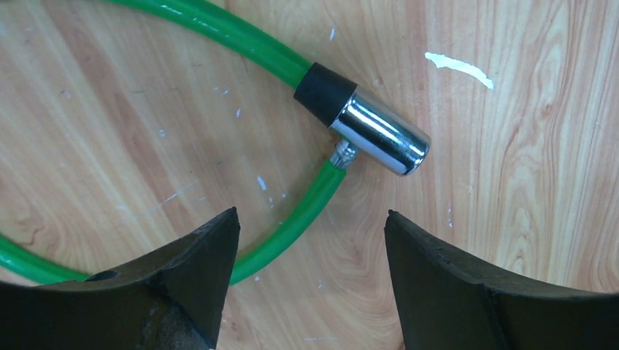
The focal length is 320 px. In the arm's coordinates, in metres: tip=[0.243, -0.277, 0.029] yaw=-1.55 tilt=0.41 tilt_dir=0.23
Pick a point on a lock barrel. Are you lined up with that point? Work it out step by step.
Lock barrel: pixel (379, 135)
Where the gripper would land: (313, 205)
Error right in the picture: about 0.026 m
Error up in the picture: about 0.042 m
Picture right, in the arm's axes = (cos(yaw), sin(yaw)) = (cos(-1.55), sin(-1.55)) = (0.021, -1.000)
Picture up, in the arm's axes = (-sin(yaw), cos(yaw)) = (1.000, 0.021)
Move = error right * picture right + error up * picture up = 0.026 * (0.021, -1.000) + 0.042 * (1.000, 0.021) = (0.043, -0.025) m
Goal = tip + move = (0.243, -0.277) + (0.043, -0.025) = (0.286, -0.302) m
Length of the move = sqrt(0.043^2 + (-0.025)^2) = 0.050 m
Lined up (within 0.02 m)? 0.050 >= 0.02, so no
